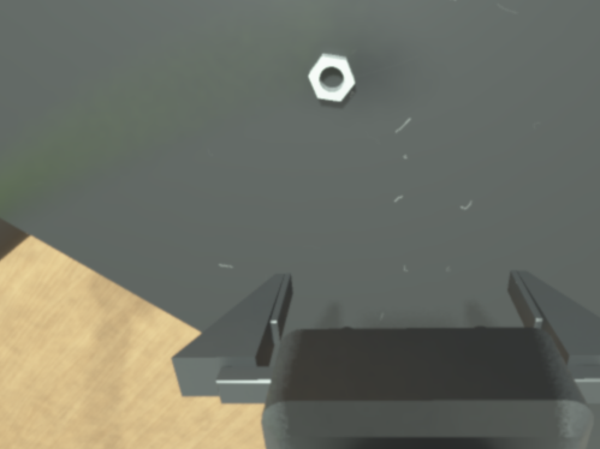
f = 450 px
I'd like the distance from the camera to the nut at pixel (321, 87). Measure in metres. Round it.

0.29

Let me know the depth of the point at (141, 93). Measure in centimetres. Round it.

32

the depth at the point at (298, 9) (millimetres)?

279

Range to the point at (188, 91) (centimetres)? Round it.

31

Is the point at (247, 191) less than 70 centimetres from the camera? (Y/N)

Y

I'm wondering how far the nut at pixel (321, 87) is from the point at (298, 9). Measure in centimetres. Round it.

5

